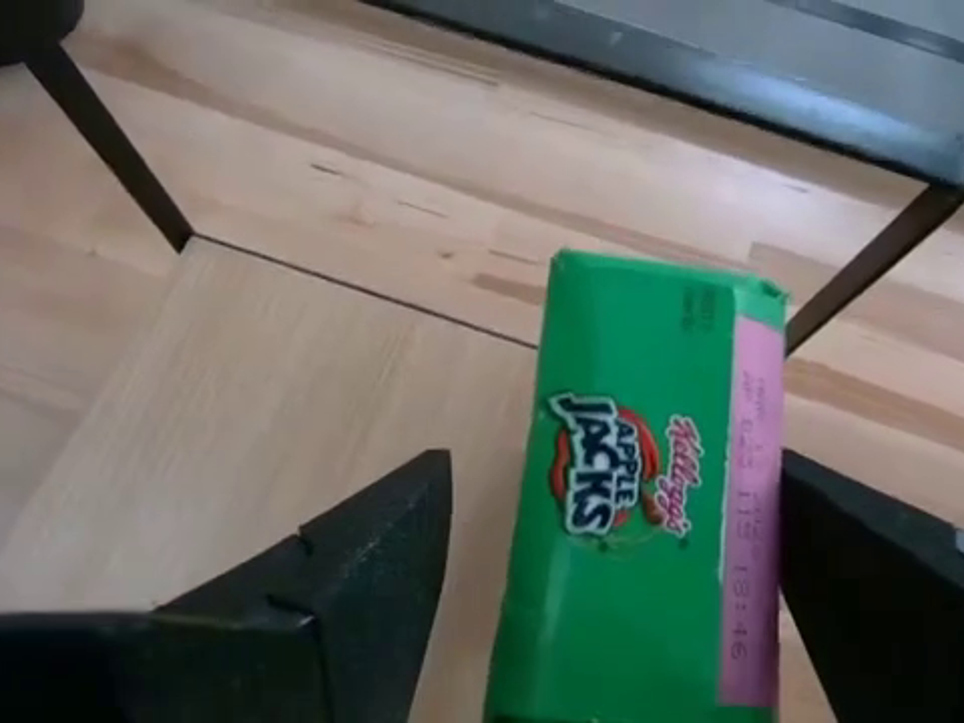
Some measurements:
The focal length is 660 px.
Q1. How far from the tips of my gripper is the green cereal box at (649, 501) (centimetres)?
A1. I'd put it at 2.2 centimetres.

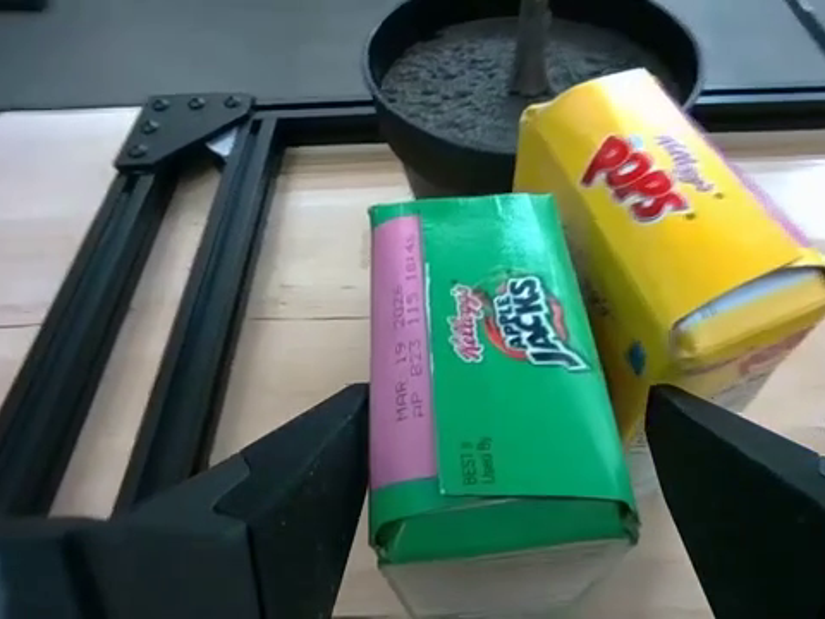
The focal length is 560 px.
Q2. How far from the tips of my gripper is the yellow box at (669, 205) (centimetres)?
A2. I'd put it at 5.1 centimetres.

